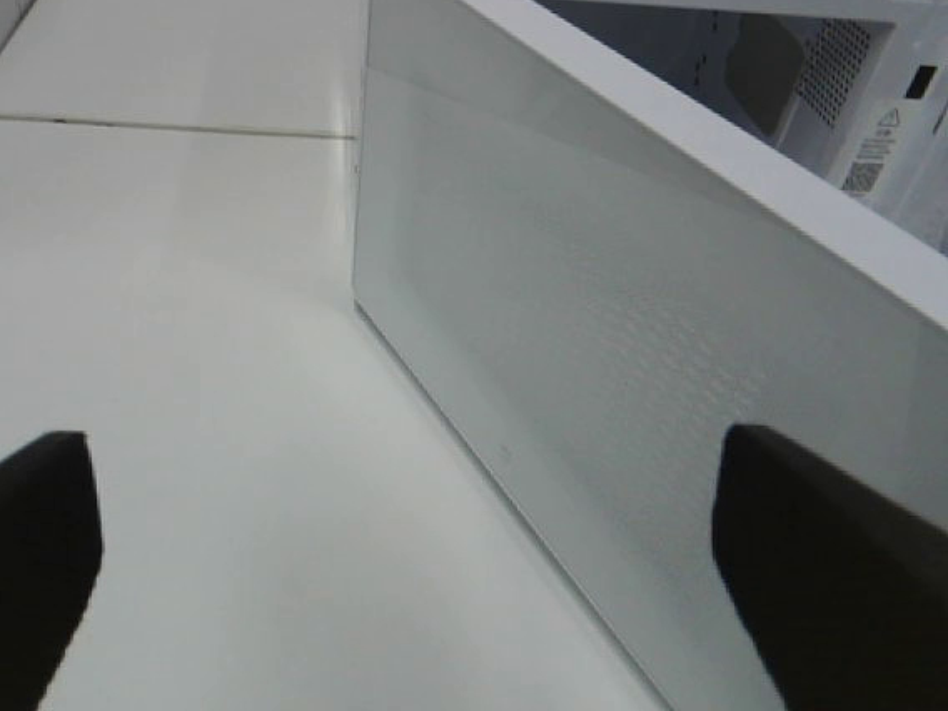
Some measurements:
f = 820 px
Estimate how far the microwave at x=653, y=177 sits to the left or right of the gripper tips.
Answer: Something like 9.1 cm to the right.
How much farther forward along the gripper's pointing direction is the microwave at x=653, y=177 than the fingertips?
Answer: 18.9 cm from the fingertips.
